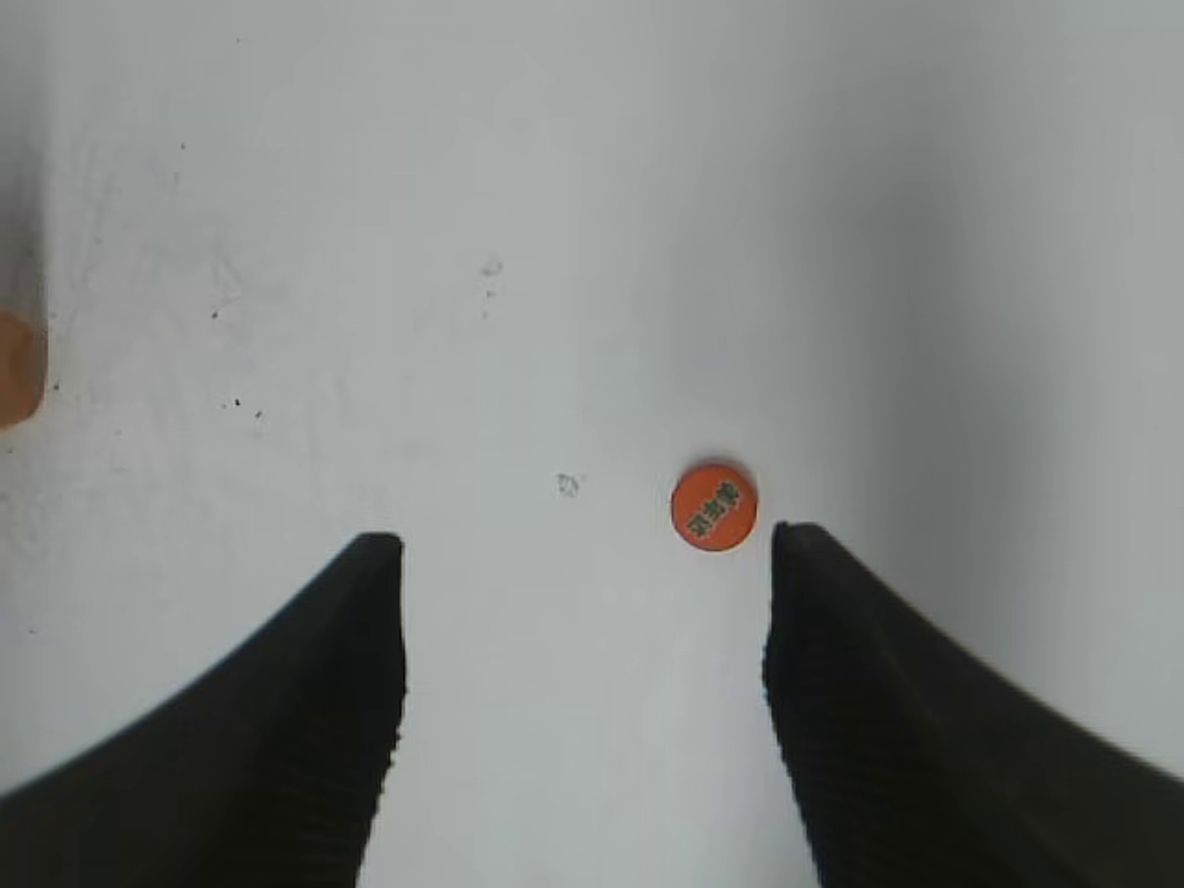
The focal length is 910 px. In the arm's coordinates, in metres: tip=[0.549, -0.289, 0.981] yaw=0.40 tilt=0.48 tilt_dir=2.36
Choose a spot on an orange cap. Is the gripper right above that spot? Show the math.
Orange cap: pixel (713, 504)
Going straight down, the gripper lands at: (683, 491)
Gap right in the image ≈ 0.011 m
Gap up in the image ≈ -0.003 m
Image right, in the arm's axes = (cos(yaw), sin(yaw)) = (cos(0.40), sin(0.40)) = (0.921, 0.389)
Image up, in the arm's axes = (-sin(yaw), cos(yaw)) = (-0.389, 0.921)
Move = gap right × image right + gap up × image up = 0.011 × (0.921, 0.389) + (-0.003) × (-0.389, 0.921) = (0.011, 0.002) m
Target = tip + move = (0.549, -0.289) + (0.011, 0.002) = (0.560, -0.287) m
Length of the move = √(0.011² + 0.002²) = 0.011 m
Lined up (within 0.02 m)? 0.011 < 0.02, so yes
